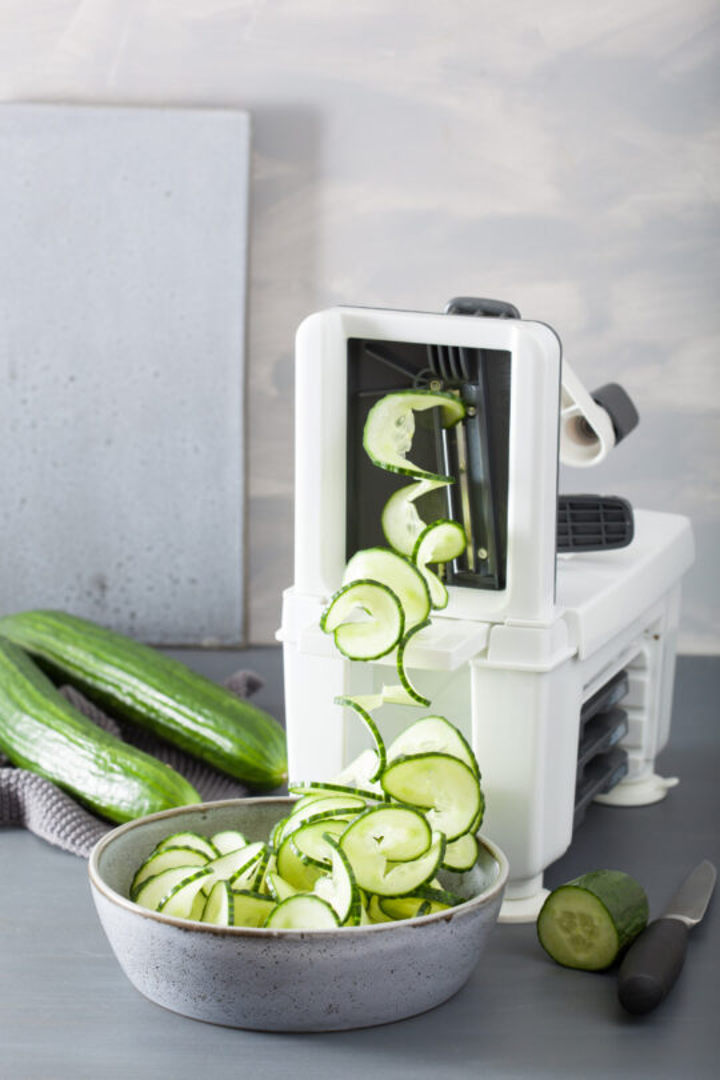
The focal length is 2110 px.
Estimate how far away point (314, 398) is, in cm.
106.8
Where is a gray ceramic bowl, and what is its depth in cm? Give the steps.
Position in the image: (286, 955)
Edges: (98, 911), (474, 967)
Span in pixels = sqrt((474 - 98)**2 + (967 - 911)**2) = 380 px
Actual span ~ 17.1 cm
Depth = focal length * actual span / span in pixels = 2110 * 17.1 / 380 = 95.0 cm
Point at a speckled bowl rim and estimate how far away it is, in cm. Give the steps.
Position in the image: (268, 931)
Edges: (88, 867), (488, 903)
Span in pixels = sqrt((488 - 88)**2 + (903 - 867)**2) = 402 px
Actual span ~ 18.5 cm
Depth = focal length * actual span / span in pixels = 2110 * 18.5 / 402 = 97.1 cm
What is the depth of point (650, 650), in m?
1.252
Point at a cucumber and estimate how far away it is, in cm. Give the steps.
Position in the image: (592, 919)
Edges: (546, 950), (642, 888)
Span in pixels = sqrt((642 - 546)**2 + (950 - 888)**2) = 114 px
Actual span ~ 5.5 cm
Depth = focal length * actual span / span in pixels = 2110 * 5.5 / 114 = 101.8 cm
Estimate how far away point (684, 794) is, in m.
1.286
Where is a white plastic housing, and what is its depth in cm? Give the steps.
Position in the image: (487, 634)
Edges: (348, 308), (567, 847)
Span in pixels = sqrt((567 - 348)**2 + (847 - 308)**2) = 582 px
Actual span ~ 29.6 cm
Depth = focal length * actual span / span in pixels = 2110 * 29.6 / 582 = 107.3 cm
